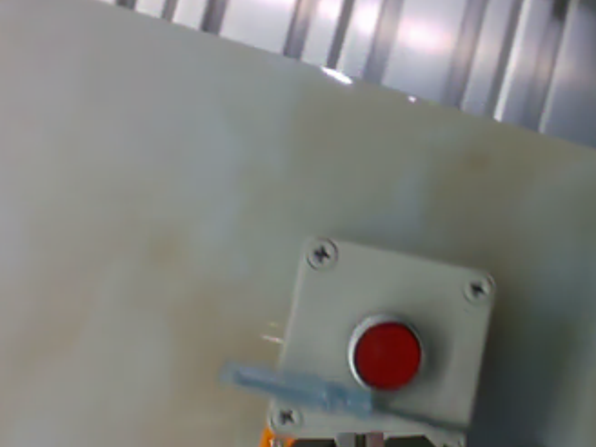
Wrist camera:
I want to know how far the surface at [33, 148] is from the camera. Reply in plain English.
That's 38.4 centimeters.
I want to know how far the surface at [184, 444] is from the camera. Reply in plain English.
That's 37.7 centimeters.
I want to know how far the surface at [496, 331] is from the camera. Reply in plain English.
That's 37.9 centimeters.
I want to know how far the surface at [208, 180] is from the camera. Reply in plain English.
That's 38.3 centimeters.
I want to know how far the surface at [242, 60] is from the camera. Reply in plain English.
That's 38.6 centimeters.
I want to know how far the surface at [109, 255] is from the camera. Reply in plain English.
That's 38.2 centimeters.
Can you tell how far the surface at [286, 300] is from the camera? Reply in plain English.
Around 38.1 centimeters.
